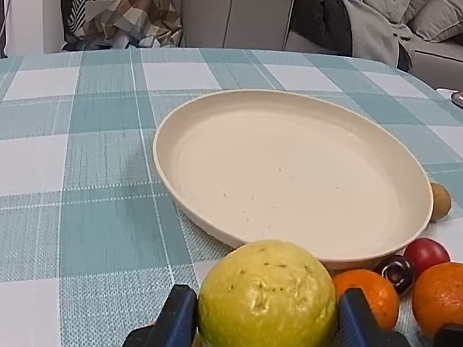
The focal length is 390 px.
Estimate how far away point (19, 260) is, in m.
0.180
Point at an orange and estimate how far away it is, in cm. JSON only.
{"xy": [450, 293], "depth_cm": 16.1}
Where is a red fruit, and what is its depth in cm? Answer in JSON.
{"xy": [421, 253], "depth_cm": 21.0}
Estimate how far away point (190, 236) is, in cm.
22.3
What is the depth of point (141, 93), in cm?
35.3
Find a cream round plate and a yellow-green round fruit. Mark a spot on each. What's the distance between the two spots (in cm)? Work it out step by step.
Cream round plate: at (254, 166), depth ≈ 28.1 cm
Yellow-green round fruit: at (268, 299), depth ≈ 10.6 cm
Difference across the image ≈ 5.1 cm
Depth difference = 28.1 - 10.6 = 17.5 cm
Total distance = √(difference across the image² + depth difference²) = √(5.1² + 17.5²) = 18.2 cm
